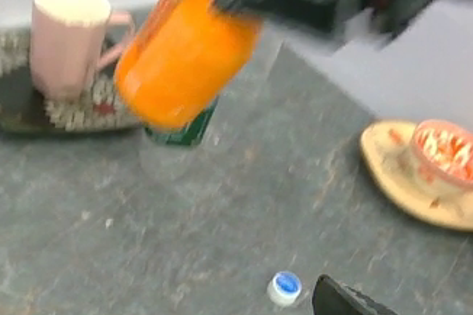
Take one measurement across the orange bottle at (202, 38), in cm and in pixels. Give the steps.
Physical size ≈ 6.4 cm
Edge pixels: (160, 0), (239, 71)
Apparent size = √((239 − 160)² + (71 − 0)²) = 106 px
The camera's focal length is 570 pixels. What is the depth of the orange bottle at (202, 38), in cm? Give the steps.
Distance from the camera = focal length × physical size ÷ apparent size = 570 × 6.4 ÷ 106 = 34.4 cm
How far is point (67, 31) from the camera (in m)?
0.603
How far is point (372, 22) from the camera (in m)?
0.261
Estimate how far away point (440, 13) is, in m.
0.790
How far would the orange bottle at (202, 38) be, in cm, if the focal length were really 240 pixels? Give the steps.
Distance from the camera = focal length × physical size ÷ apparent size = 240 × 6.4 ÷ 106 = 14.5 cm
